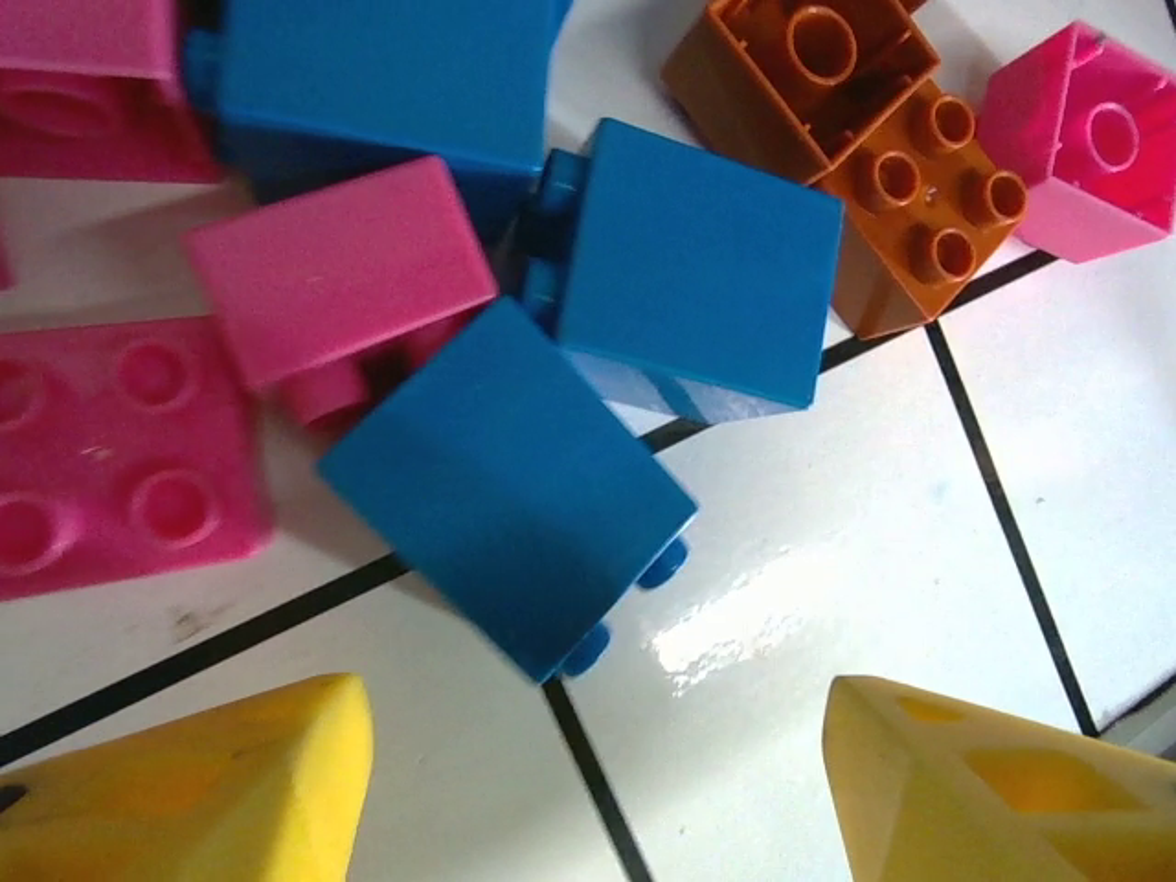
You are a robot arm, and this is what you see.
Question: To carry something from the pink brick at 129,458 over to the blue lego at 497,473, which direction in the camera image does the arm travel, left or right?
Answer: Right.

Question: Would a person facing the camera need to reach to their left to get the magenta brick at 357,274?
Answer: No.

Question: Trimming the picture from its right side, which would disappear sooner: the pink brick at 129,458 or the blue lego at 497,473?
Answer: The blue lego.

